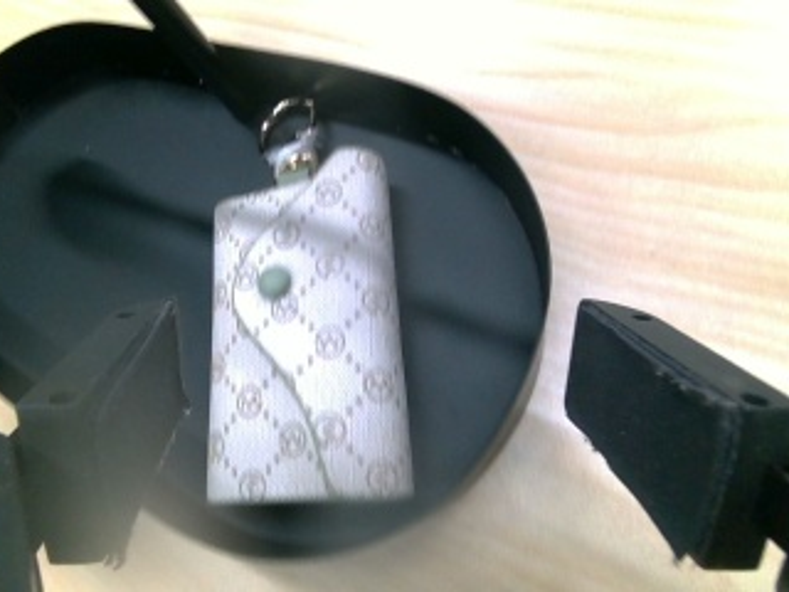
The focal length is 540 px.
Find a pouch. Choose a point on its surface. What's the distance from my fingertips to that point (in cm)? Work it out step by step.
Where the fingertips would meet: at (369, 326), depth ≈ 11.2 cm
Pouch: at (311, 326), depth ≈ 15.4 cm
Ahead = object depth - fingertip depth = 15.4 - 11.2 = 4.2 cm
Right of the fingertips ≈ -1.3 cm
Down from the fingertips ≈ 0.2 cm
Distance = sqrt(ahead^2 + right^2 + down^2) = sqrt(4.2^2 + (-1.3)^2 + 0.2^2) = 4.4 cm
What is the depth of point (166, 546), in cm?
17.7
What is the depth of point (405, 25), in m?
0.216
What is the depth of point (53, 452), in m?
0.065
